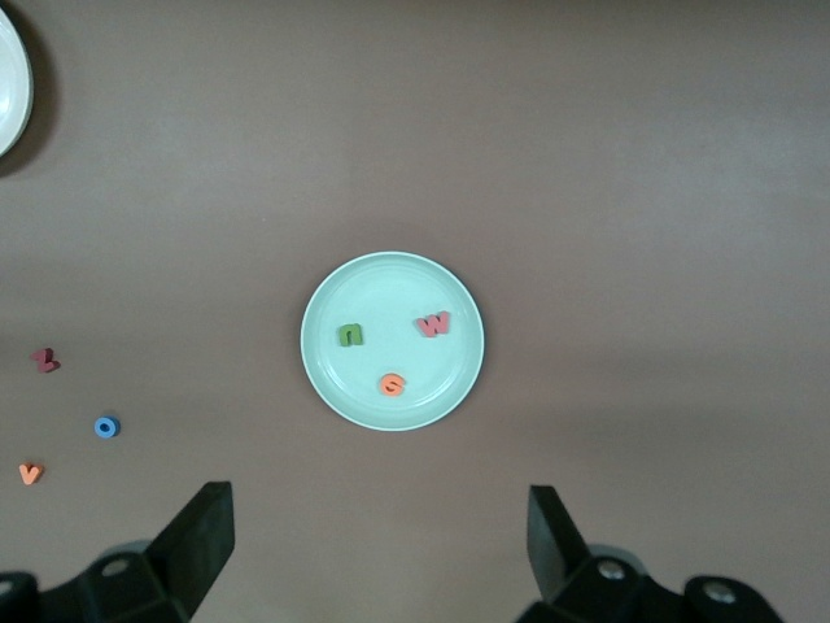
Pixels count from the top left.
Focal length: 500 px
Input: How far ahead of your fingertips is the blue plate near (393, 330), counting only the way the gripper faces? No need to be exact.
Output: 0.40 metres or so.
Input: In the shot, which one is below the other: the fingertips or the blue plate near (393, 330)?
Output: In the shot, the fingertips are below the blue plate near (393, 330).
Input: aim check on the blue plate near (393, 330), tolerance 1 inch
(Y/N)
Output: Y
